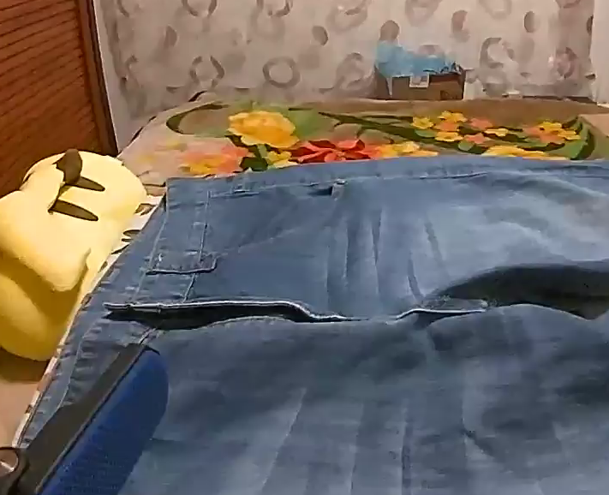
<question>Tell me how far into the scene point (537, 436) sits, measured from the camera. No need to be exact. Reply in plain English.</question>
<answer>Measured from the camera, point (537, 436) is 0.23 meters away.</answer>
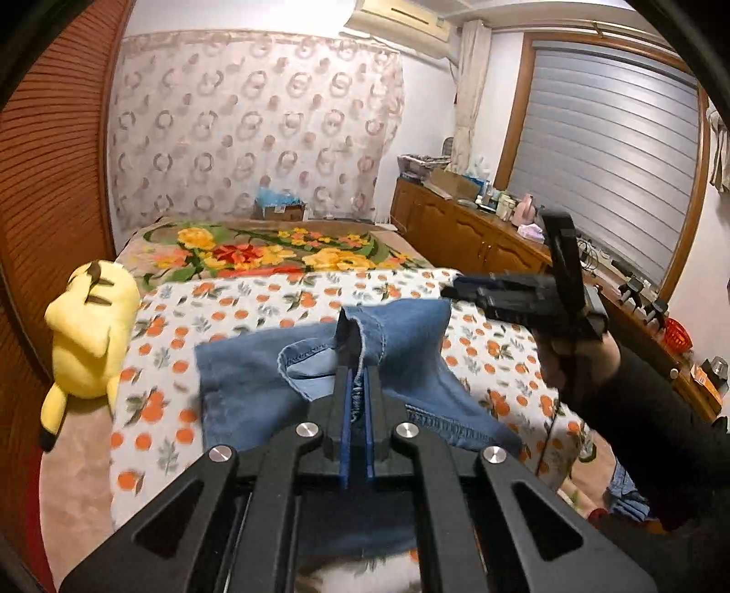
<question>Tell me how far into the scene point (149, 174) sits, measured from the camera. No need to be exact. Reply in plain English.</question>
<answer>Measured from the camera, point (149, 174) is 1.36 meters away.</answer>
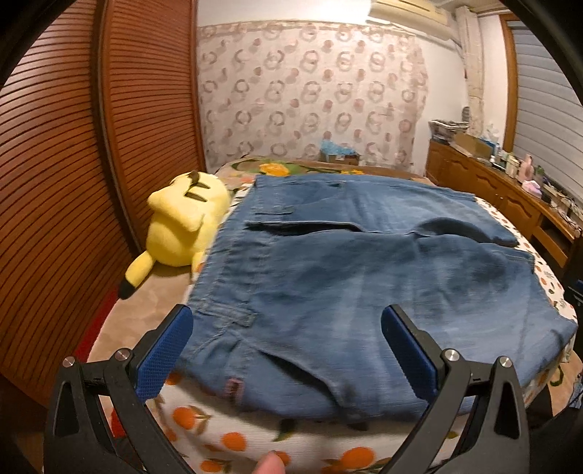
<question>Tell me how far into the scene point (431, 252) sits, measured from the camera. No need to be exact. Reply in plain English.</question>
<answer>Measured from the camera, point (431, 252) is 0.21 meters away.</answer>
